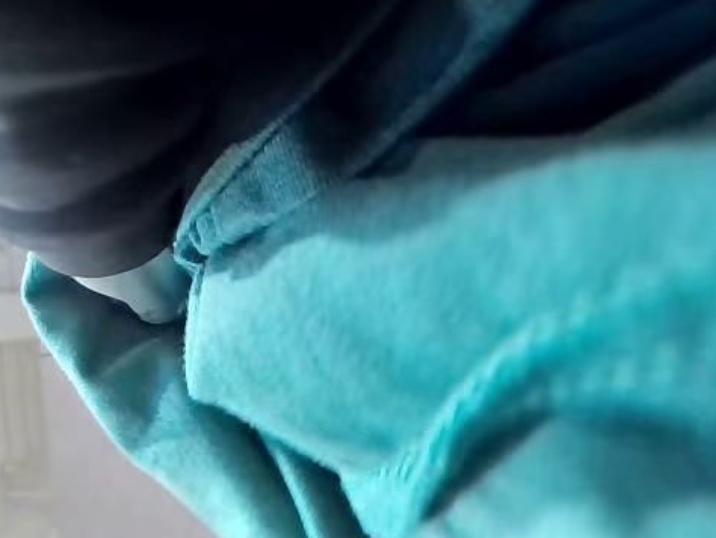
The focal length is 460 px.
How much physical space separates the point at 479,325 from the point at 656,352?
0.063ft

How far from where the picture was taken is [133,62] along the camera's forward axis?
2.09 inches

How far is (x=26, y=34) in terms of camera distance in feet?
0.20

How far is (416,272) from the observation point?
0.05 m

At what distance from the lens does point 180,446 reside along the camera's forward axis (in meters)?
0.09

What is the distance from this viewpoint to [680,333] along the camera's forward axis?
0.07 meters

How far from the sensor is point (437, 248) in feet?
0.17

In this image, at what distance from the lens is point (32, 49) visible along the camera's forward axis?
2.45 inches

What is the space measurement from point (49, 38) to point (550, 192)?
0.07 metres

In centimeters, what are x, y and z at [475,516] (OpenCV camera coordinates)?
(1.4, 2.9, 5.6)

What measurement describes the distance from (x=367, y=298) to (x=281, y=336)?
1.3 cm

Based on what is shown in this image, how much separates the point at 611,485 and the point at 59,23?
0.277 ft

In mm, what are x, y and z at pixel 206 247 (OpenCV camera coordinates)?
(-22, -3, 65)

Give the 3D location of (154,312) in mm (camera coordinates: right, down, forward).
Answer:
(-42, 9, 89)

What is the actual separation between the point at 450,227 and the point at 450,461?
0.088 feet

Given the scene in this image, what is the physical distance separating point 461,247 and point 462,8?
26 mm

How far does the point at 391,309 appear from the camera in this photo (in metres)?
0.05

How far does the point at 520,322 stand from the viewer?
52mm
